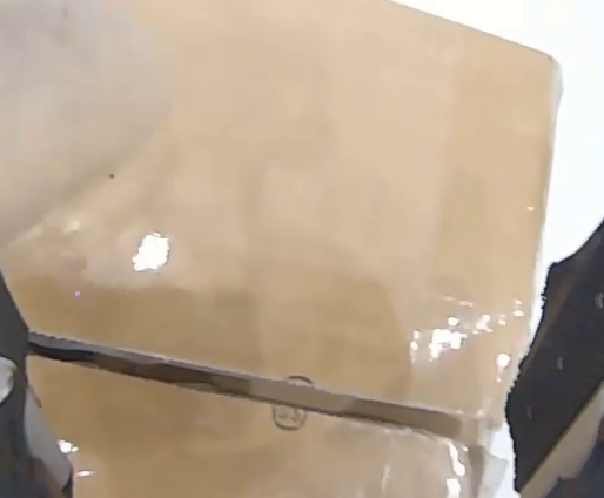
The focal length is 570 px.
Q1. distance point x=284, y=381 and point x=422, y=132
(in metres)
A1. 0.085 metres

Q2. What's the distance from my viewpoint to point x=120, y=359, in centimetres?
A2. 14.9 centimetres

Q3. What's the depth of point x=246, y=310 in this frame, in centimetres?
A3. 15.6 centimetres

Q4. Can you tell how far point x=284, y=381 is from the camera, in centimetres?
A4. 15.9 centimetres

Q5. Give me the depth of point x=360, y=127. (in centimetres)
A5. 16.8 centimetres

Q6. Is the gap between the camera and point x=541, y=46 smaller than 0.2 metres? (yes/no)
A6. No

